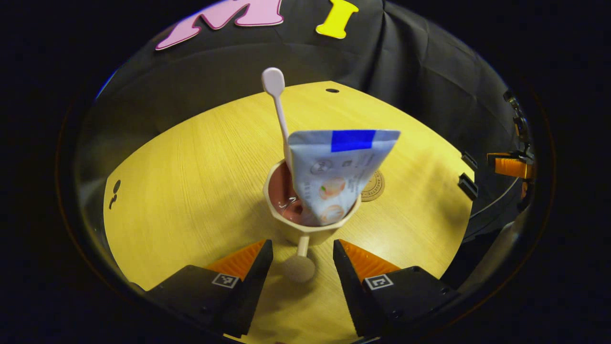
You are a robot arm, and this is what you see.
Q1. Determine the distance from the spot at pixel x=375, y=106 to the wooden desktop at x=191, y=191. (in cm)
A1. 56.9

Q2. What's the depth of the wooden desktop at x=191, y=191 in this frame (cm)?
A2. 19.8

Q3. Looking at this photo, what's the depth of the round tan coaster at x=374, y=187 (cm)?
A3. 22.9

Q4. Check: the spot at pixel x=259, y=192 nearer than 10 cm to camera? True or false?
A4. false

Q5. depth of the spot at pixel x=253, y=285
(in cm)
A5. 7.1

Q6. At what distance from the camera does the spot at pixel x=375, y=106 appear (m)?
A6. 0.431

